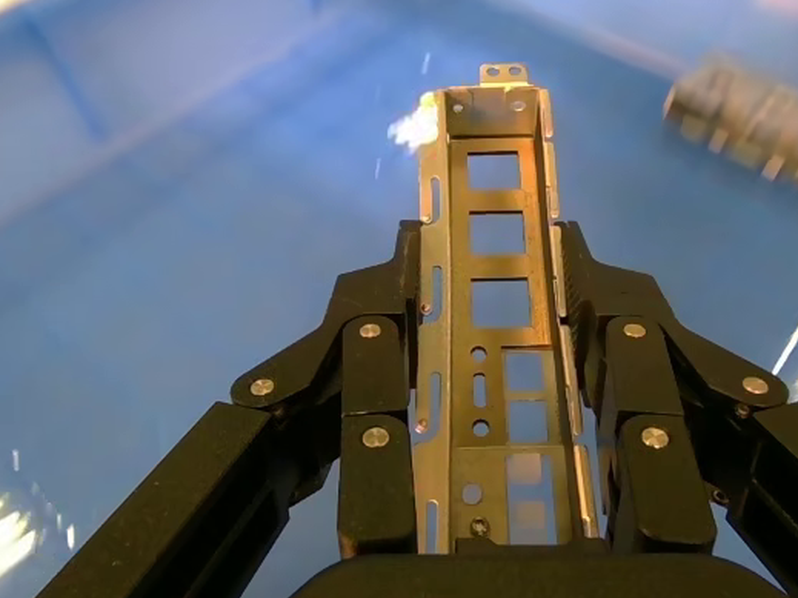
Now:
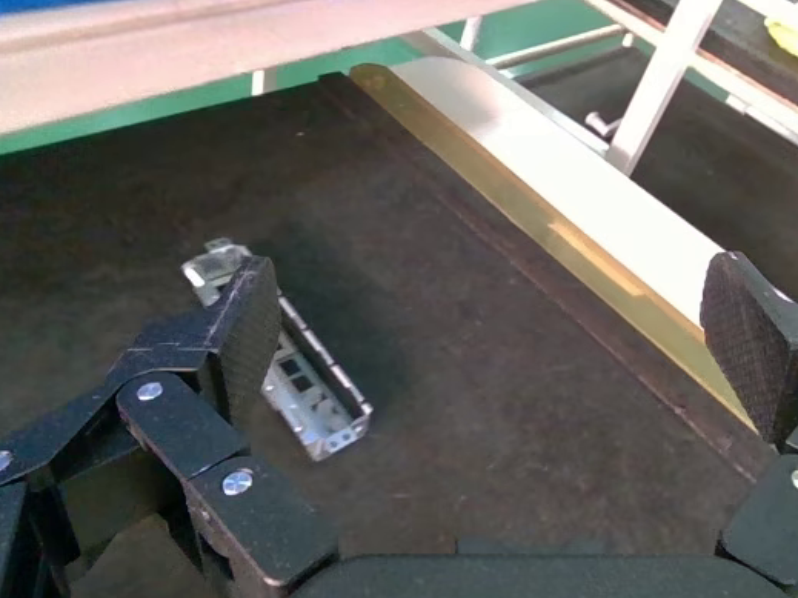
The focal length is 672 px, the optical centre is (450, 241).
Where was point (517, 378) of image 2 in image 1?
out of view
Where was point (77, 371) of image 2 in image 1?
out of view
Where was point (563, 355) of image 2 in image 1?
out of view
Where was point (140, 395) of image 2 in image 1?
on the gripper
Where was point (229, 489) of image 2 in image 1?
on the gripper
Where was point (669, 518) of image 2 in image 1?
out of view
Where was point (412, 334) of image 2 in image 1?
out of view
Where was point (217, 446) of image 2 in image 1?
on the gripper
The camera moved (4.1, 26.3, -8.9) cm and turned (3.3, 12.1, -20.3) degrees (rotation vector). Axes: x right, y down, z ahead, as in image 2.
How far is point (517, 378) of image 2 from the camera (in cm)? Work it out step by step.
In image 1: out of view, so can't triangulate
Depth by eye ≈ 39.8 cm
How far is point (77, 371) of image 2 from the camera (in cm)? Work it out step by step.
In image 1: out of view, so can't triangulate
Depth by eye ≈ 32.2 cm
